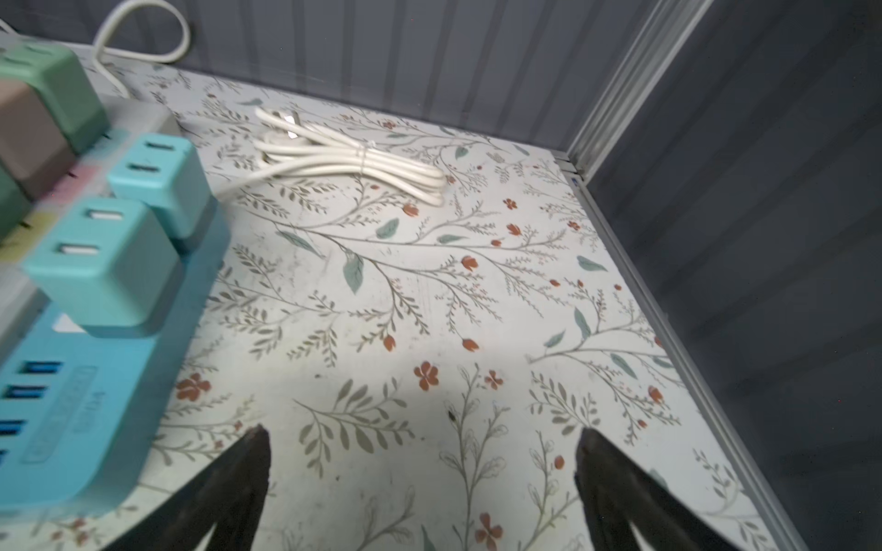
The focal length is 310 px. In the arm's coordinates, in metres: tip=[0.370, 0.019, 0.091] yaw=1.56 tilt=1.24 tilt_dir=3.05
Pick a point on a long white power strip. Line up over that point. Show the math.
Long white power strip: at (136, 117)
Where the gripper would land: (379, 497)
Error right in the picture ≈ -0.212 m
Error up in the picture ≈ 0.213 m
Picture right, in the arm's axes = (cos(yaw), sin(yaw)) = (cos(1.56), sin(1.56)) = (0.011, 1.000)
Picture up, in the arm's axes = (-sin(yaw), cos(yaw)) = (-1.000, 0.011)
Move = error right × picture right + error up × picture up = -0.212 × (0.011, 1.000) + 0.213 × (-1.000, 0.011) = (-0.215, -0.210) m
Goal = tip + move = (0.370, 0.019) + (-0.215, -0.210) = (0.155, -0.191) m
Length of the move = √((-0.215)² + (-0.210)²) = 0.301 m
Lined up already (within 0.02 m)? 0.301 ≥ 0.02, so no
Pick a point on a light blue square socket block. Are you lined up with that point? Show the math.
Light blue square socket block: at (105, 282)
Where the gripper would land: (379, 497)
Error right in the picture ≈ -0.118 m
Error up in the picture ≈ 0.048 m
Picture right, in the arm's axes = (cos(yaw), sin(yaw)) = (cos(1.56), sin(1.56)) = (0.011, 1.000)
Picture up, in the arm's axes = (-sin(yaw), cos(yaw)) = (-1.000, 0.011)
Move = error right × picture right + error up × picture up = -0.118 × (0.011, 1.000) + 0.048 × (-1.000, 0.011) = (-0.049, -0.117) m
Goal = tip + move = (0.370, 0.019) + (-0.049, -0.117) = (0.321, -0.098) m
Length of the move = √((-0.049)² + (-0.117)²) = 0.127 m
Lined up (within 0.02 m)? 0.127 ≥ 0.02, so no
